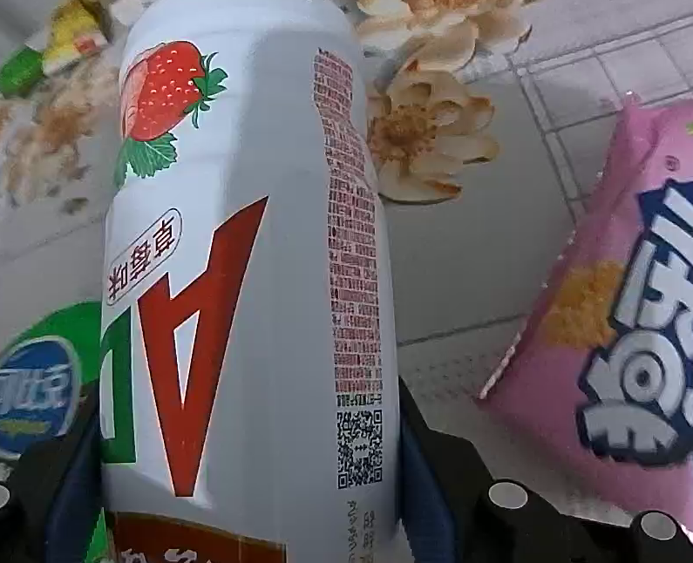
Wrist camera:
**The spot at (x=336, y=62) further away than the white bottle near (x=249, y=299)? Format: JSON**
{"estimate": true}

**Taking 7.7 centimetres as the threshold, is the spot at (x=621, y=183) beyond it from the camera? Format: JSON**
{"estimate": true}

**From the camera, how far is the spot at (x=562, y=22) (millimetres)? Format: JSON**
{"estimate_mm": 194}

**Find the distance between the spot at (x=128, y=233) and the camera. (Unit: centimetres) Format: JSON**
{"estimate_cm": 9.6}

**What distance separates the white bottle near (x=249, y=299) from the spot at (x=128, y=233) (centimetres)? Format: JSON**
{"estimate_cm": 2.9}

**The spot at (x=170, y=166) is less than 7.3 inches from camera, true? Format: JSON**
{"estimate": true}

